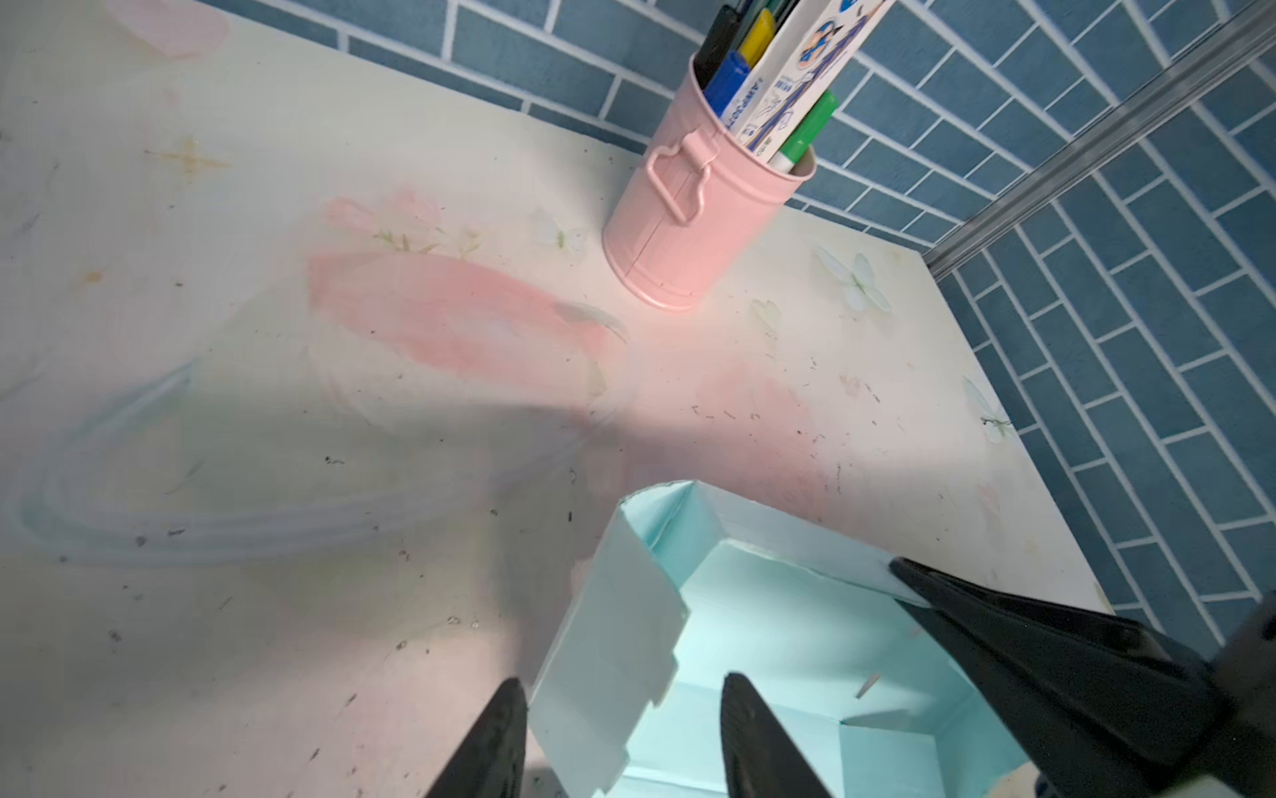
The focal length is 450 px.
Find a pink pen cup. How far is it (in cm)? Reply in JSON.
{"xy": [702, 197], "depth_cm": 26.5}
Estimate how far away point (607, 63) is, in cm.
35.5
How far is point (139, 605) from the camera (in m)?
0.16
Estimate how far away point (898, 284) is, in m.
0.59
